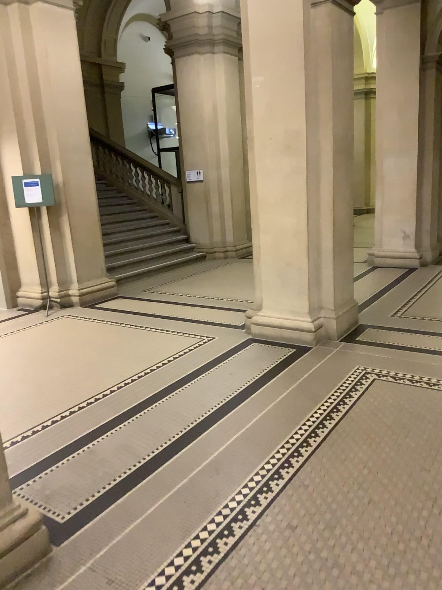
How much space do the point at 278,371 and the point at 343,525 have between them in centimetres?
187

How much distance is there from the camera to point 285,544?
2.18 meters

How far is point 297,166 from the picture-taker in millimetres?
4453

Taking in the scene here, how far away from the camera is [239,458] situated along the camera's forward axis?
2877 millimetres

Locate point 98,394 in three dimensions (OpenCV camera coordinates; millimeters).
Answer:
(-963, 839, 3883)

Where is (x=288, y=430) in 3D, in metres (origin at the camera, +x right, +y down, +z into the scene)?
(0.44, 0.92, 3.15)

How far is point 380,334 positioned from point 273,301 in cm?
108

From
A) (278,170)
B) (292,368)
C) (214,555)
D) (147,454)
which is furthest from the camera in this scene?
(278,170)

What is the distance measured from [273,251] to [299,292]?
18.6 inches

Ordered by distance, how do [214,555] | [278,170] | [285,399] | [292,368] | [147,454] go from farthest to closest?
[278,170]
[292,368]
[285,399]
[147,454]
[214,555]

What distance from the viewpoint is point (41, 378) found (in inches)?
168

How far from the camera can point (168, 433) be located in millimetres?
3215

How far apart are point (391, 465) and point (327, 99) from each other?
3268 millimetres

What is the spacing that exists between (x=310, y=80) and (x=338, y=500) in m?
3.53

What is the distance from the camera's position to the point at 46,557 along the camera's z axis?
220cm

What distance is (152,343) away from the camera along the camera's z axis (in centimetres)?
497

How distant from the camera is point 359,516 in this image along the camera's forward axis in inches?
91.8

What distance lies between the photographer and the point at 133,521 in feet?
7.84

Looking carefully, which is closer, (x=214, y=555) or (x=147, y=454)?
(x=214, y=555)

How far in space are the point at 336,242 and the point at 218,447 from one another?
97.4 inches

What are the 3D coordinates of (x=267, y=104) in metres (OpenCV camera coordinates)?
(0.43, -1.69, 4.47)

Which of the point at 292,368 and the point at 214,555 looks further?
the point at 292,368

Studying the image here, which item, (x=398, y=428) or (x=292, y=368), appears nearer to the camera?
(x=398, y=428)
